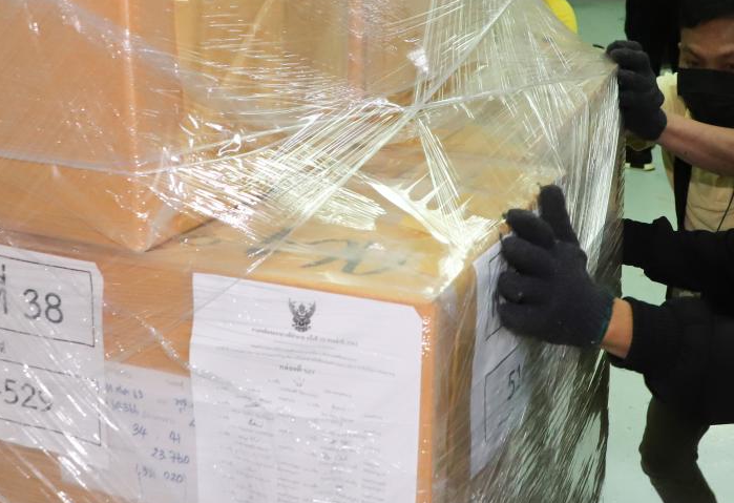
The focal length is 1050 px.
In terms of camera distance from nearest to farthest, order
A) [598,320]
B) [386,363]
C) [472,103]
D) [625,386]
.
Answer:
[386,363], [598,320], [472,103], [625,386]

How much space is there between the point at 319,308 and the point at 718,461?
2028 mm

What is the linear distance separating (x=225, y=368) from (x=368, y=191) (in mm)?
232

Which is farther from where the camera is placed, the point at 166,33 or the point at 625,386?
the point at 625,386

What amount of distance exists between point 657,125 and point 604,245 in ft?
1.02

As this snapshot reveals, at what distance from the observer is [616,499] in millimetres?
2467

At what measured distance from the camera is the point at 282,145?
38.9 inches

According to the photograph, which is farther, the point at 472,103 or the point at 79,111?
the point at 472,103

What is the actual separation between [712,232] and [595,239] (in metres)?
0.47

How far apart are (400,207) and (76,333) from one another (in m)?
0.31

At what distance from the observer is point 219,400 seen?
89cm

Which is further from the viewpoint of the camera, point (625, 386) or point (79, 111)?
point (625, 386)

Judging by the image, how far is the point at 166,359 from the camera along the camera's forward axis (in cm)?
90

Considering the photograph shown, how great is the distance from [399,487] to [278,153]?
330mm

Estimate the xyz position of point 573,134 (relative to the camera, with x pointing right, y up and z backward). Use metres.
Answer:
(0.24, 0.14, -1.23)

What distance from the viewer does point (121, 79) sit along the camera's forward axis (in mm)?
851

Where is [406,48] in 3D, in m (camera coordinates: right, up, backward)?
(0.04, 0.23, -1.18)

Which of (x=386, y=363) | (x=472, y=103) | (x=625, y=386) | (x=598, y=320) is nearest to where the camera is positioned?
(x=386, y=363)

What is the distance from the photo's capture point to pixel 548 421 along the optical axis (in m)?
1.21

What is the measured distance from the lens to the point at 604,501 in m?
2.47

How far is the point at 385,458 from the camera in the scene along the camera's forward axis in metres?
0.84

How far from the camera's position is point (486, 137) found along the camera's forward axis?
1172 millimetres

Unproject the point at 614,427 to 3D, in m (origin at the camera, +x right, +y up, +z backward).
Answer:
(0.65, -0.46, -2.77)
